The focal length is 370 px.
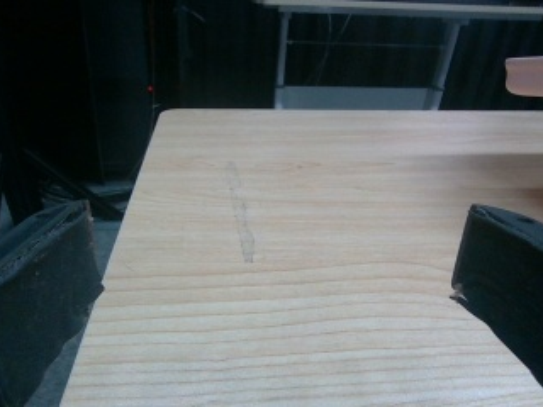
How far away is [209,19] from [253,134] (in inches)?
46.63

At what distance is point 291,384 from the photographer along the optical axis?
15.4cm

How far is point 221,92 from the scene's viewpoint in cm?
154.6

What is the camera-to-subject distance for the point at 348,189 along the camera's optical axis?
1.045 ft

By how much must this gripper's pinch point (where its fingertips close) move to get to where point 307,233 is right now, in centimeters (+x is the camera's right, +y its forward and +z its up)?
(2.4, 14.2, -1.3)

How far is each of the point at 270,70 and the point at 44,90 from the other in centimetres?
89.2

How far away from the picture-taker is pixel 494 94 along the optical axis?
186.6 cm

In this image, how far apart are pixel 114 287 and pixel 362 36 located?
5.119ft

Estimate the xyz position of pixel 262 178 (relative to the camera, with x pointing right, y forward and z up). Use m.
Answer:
(-0.009, 0.326, 0.022)

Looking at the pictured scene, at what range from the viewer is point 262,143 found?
0.401 m

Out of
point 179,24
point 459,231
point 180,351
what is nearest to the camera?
point 180,351

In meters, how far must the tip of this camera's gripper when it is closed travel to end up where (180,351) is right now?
0.087

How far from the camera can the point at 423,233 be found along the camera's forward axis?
0.266 meters

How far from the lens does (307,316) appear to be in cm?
18.9

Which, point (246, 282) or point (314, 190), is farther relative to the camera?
point (314, 190)

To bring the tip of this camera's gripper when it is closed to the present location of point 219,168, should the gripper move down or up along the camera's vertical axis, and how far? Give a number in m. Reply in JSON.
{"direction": "up", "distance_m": 0.040}

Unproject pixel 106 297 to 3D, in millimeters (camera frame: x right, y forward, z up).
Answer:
(-88, 188, -50)

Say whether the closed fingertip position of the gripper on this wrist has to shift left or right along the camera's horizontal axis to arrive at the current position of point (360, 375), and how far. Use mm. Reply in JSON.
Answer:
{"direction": "right", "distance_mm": 38}

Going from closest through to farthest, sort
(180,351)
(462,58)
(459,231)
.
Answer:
1. (180,351)
2. (459,231)
3. (462,58)

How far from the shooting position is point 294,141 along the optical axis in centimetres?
41.4

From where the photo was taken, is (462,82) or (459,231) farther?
(462,82)

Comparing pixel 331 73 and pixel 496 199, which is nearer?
pixel 496 199

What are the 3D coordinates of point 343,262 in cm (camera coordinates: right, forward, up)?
(4.4, 23.0, -3.6)

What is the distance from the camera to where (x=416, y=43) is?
1.572 metres

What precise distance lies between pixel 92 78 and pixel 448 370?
1.505 m

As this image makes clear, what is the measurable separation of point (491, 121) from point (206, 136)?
1.278 ft

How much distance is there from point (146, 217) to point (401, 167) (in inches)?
9.59
